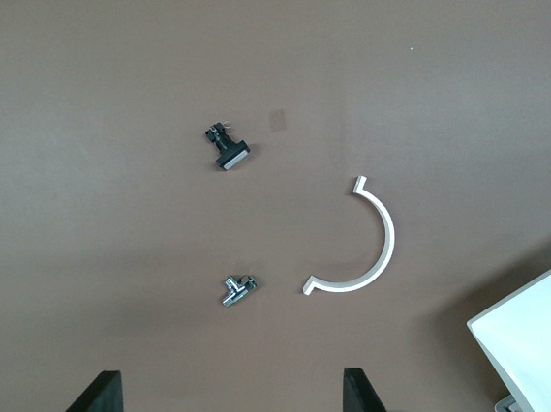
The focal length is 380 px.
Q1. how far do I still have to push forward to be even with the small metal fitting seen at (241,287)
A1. Close to 403 millimeters.

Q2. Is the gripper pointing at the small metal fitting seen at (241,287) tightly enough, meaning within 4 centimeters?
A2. no

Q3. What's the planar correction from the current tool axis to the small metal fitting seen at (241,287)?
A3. Go 16 millimeters to the left and 51 millimeters down.

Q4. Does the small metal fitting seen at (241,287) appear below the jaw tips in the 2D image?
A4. No.

